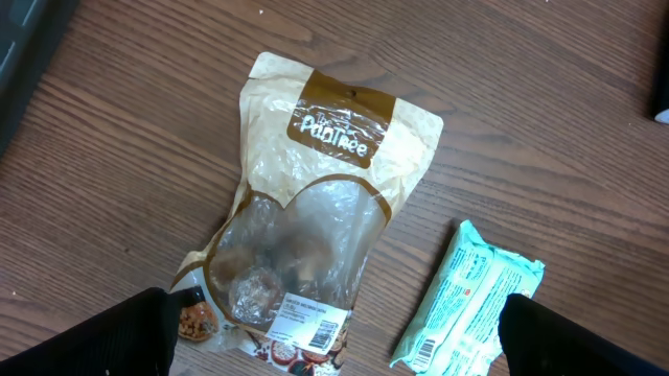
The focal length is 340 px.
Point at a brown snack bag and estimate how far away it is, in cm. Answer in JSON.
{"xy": [340, 141], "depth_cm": 25.3}
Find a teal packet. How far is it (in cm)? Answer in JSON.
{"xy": [450, 346], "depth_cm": 26.4}
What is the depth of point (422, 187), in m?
0.279
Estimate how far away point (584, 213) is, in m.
0.290
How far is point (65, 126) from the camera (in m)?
0.256
